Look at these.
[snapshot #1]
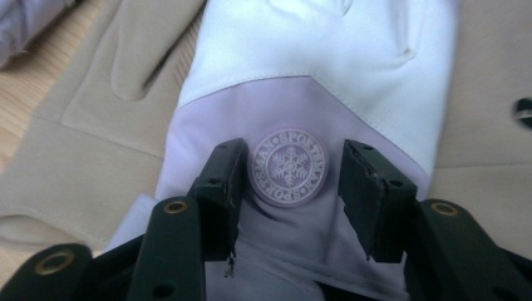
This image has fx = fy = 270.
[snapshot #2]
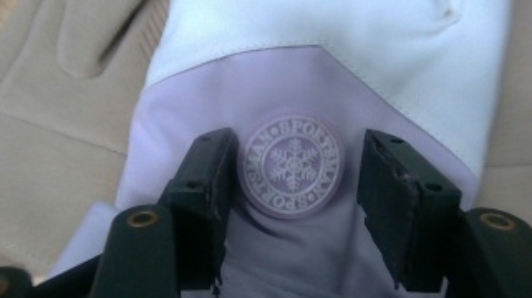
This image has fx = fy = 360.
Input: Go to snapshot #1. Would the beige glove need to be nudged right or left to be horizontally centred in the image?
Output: right
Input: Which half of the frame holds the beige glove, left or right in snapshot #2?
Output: left
